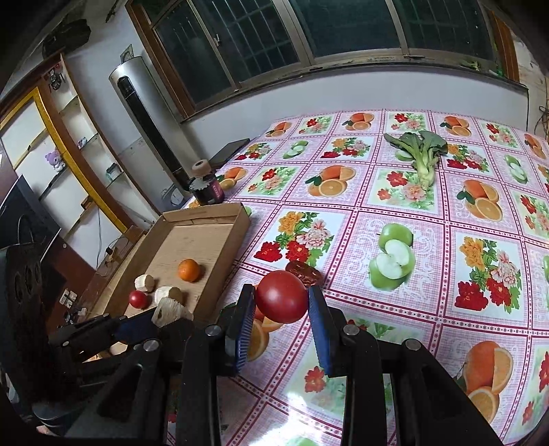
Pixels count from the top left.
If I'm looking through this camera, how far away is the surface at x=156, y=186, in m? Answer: approx. 1.919 metres
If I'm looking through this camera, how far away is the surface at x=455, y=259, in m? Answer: approx. 0.167 metres
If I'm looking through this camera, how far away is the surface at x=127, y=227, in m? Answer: approx. 1.691 metres
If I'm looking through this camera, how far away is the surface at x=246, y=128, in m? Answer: approx. 1.550 metres
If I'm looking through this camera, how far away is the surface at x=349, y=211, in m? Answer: approx. 0.270 metres
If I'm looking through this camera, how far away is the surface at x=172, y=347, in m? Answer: approx. 0.071 metres
